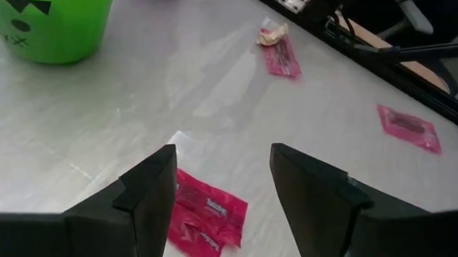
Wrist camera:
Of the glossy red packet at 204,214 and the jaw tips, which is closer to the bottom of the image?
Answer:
the glossy red packet at 204,214
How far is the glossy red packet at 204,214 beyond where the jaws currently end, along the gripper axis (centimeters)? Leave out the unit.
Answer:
11.8
